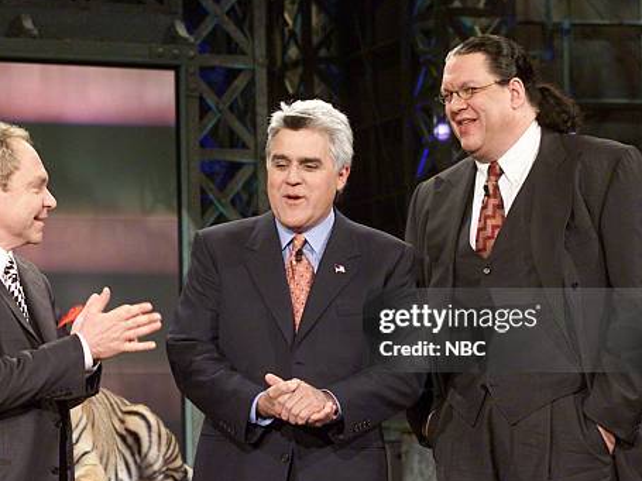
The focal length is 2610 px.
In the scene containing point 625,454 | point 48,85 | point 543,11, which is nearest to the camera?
point 625,454

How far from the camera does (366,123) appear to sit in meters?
30.1

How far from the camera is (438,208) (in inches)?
241

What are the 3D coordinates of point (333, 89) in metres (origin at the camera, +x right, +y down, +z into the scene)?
(0.14, -1.71, 29.56)

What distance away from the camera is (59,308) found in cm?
1351

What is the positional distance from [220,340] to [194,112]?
8769mm

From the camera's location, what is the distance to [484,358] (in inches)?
225

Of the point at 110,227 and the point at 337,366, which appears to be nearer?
the point at 337,366

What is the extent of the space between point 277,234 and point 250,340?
0.30m

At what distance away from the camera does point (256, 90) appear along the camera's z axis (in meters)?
14.8

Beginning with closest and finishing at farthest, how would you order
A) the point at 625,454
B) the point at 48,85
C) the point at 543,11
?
the point at 625,454 < the point at 48,85 < the point at 543,11

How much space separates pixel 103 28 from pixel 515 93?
27.4ft

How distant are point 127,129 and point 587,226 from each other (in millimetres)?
8809

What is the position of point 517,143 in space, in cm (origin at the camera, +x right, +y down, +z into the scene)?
(45, -22, 593)

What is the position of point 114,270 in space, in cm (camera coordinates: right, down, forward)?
(-111, 16, 1405)

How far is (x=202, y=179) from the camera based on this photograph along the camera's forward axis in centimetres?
1456

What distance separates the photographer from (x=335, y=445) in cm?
552

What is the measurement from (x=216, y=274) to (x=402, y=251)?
1.38ft

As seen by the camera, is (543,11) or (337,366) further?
(543,11)

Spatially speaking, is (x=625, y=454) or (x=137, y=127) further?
(x=137, y=127)

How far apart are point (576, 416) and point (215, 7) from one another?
932 cm

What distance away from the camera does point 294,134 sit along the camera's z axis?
5652 millimetres

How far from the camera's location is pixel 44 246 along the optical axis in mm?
13763
